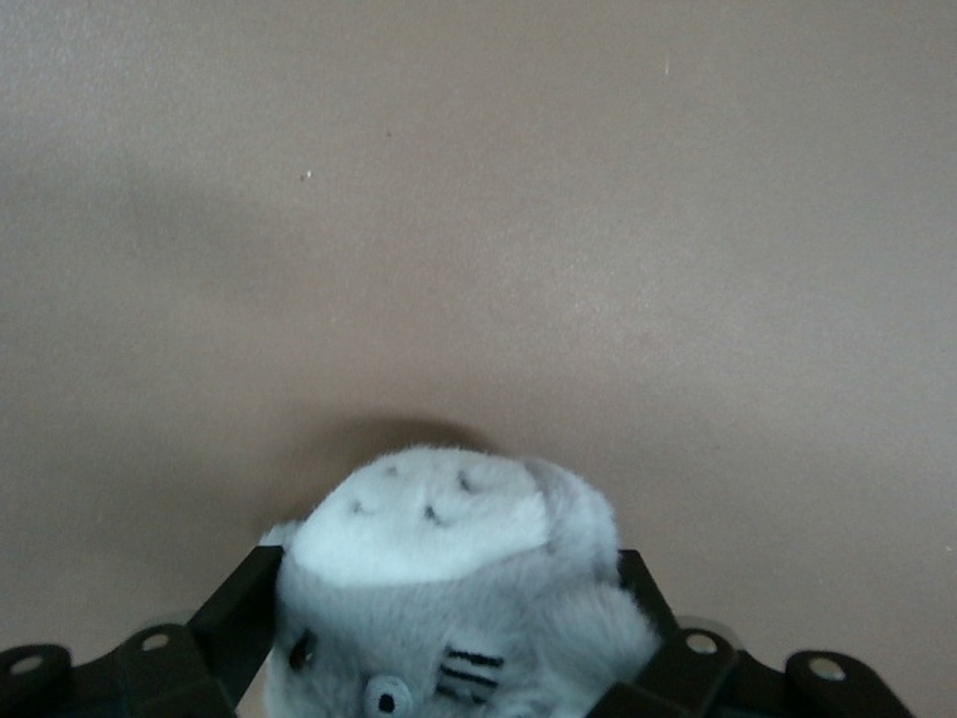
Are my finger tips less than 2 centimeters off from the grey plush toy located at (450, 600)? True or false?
False.
